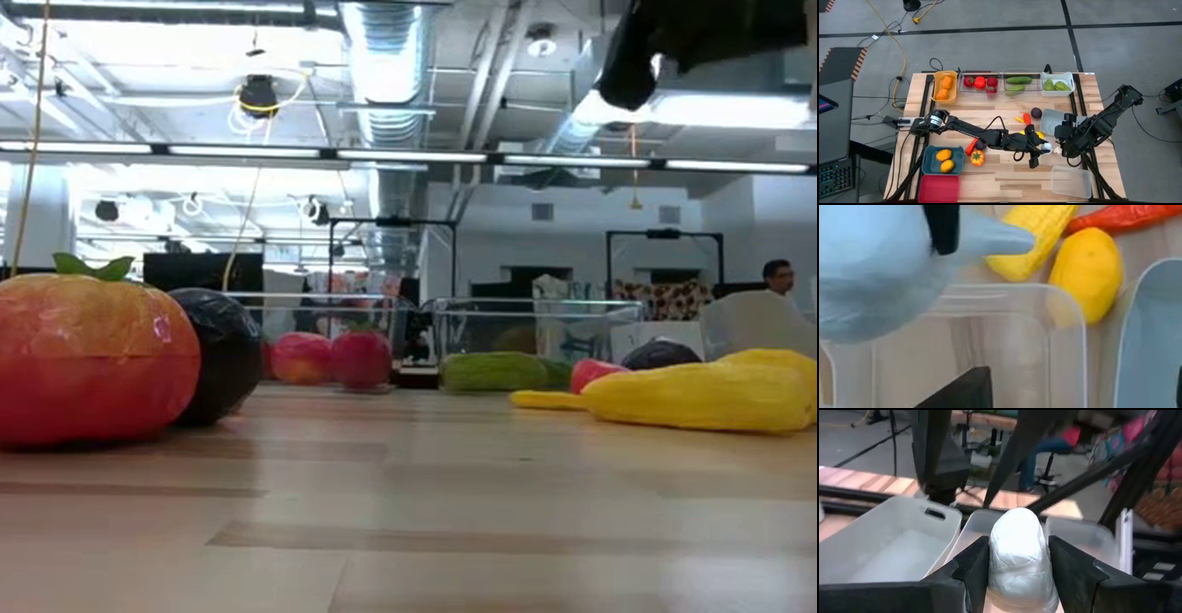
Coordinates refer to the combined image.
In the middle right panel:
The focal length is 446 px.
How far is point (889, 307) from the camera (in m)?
0.102
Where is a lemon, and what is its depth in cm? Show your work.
Position in the image: (1086, 275)
Opposite edges: (1063, 242), (1115, 297)
Size in the image = sqrt((1115 - 1063)^2 + (297 - 242)^2) = 76 px
Actual size ≈ 4.9 cm
Depth = focal length * actual size / size in the image = 446 * 4.9 / 76 = 28.8 cm
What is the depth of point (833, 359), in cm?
29.7
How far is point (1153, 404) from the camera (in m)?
0.321
